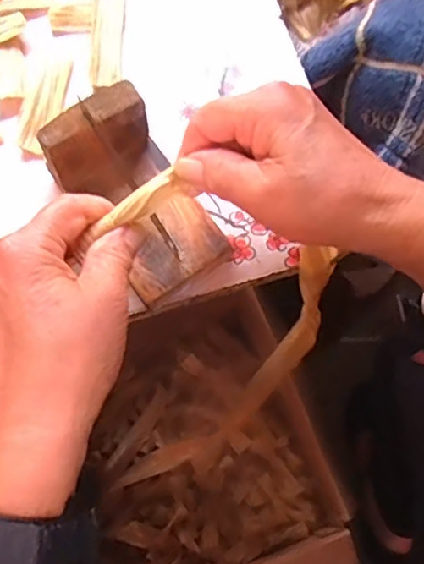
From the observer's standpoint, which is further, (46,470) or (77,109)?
(77,109)

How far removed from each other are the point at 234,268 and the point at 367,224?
0.353ft

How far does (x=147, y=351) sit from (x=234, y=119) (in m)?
0.497

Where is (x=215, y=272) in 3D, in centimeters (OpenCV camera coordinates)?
(0.2, -0.4, 35.7)

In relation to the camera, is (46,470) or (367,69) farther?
(367,69)

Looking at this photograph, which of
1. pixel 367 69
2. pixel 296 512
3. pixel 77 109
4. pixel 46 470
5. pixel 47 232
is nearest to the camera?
pixel 46 470

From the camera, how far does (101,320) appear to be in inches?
10.17

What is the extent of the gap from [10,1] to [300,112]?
258 millimetres

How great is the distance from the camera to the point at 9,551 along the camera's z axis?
8.59 inches

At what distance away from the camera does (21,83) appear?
39.0cm

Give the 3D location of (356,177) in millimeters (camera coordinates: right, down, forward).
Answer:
(65, -46, 265)

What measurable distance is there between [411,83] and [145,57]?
0.607 ft

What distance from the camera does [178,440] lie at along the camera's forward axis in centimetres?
67.5

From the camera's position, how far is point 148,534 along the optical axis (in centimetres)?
64.2

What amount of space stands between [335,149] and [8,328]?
0.540ft

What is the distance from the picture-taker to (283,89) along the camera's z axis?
0.907 ft

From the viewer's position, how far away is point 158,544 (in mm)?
635

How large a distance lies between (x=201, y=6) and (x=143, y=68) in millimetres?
66

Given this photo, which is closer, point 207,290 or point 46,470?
point 46,470

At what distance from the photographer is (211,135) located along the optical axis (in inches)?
11.66

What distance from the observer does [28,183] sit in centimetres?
37.5

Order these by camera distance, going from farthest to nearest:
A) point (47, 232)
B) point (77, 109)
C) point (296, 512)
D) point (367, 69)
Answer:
point (296, 512)
point (367, 69)
point (77, 109)
point (47, 232)

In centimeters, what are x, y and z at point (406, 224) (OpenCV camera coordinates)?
(8.7, -2.5, 26.5)
